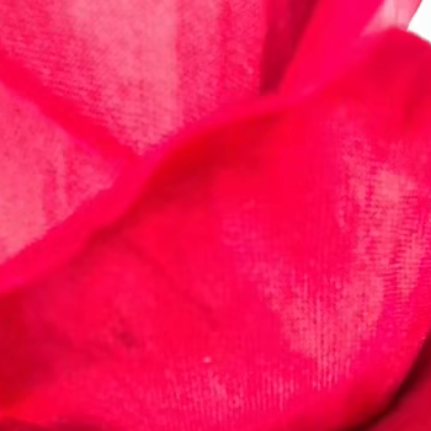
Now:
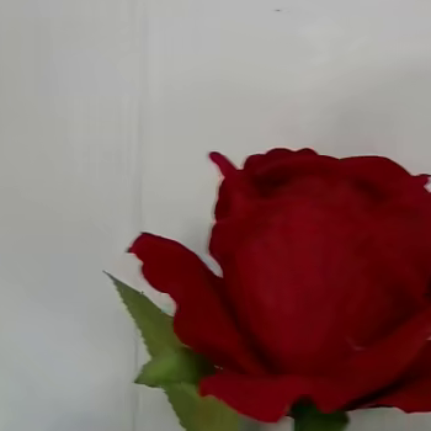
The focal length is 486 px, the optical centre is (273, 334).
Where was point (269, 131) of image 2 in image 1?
out of view
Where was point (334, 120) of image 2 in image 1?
out of view
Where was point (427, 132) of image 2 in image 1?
out of view
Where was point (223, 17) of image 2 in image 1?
out of view
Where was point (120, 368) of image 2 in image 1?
out of view
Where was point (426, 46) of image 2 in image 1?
out of view
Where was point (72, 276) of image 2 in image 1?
out of view
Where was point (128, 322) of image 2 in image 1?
out of view
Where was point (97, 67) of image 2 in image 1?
out of view
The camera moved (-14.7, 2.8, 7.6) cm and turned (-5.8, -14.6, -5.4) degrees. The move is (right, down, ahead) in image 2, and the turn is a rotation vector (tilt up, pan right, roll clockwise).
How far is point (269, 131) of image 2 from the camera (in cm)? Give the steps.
Same point in image 1: out of view, so can't triangulate
Depth ≈ 16.7 cm
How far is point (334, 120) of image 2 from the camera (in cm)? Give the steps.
Same point in image 1: out of view, so can't triangulate
Depth ≈ 16.0 cm
